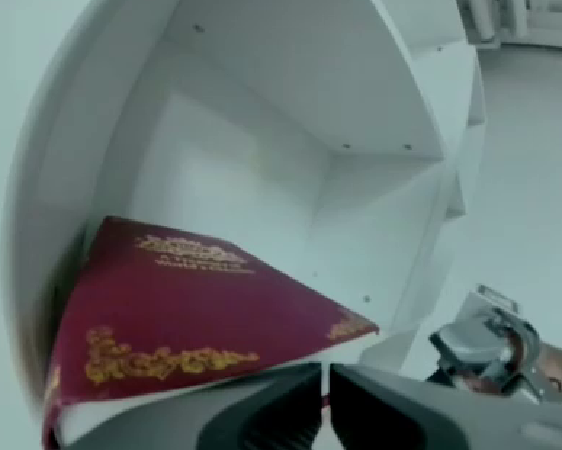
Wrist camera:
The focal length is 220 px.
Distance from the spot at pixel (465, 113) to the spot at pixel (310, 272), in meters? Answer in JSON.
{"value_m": 0.446}
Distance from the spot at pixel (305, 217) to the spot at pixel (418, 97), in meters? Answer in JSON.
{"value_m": 0.309}
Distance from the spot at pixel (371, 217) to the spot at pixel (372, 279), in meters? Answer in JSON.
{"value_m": 0.116}
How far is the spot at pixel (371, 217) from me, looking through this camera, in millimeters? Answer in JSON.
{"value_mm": 381}
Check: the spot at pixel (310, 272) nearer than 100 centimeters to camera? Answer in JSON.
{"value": true}
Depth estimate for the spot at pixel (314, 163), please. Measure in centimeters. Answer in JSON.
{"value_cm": 45.4}
